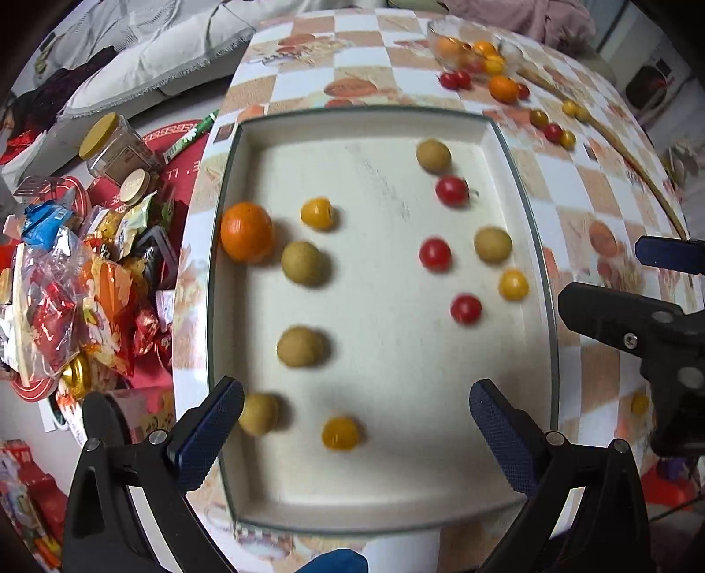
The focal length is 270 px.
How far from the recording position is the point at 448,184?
0.17 metres

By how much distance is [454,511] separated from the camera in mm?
128

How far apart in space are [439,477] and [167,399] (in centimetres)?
36.6

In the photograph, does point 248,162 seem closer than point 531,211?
No

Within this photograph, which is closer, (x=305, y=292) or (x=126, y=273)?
(x=305, y=292)

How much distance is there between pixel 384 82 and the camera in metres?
0.22

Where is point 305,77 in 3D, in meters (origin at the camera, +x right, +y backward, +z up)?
(-0.055, -0.221, 0.246)

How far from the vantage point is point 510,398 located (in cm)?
16.0

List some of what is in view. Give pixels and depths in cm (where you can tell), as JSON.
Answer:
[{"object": "shallow white tray", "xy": [375, 503], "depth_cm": 14.8}, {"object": "jar", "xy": [113, 150]}]

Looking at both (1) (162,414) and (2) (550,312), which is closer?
(2) (550,312)

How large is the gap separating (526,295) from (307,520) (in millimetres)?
209

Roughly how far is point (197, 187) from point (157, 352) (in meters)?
0.25

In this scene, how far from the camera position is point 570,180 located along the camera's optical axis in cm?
19.6

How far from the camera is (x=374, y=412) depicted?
0.525 ft

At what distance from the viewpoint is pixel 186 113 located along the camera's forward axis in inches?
34.31

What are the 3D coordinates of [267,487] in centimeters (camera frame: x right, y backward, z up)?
(-6.2, -15.1, -13.1)

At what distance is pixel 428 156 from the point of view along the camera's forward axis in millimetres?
172

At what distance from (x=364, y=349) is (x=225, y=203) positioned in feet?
0.44
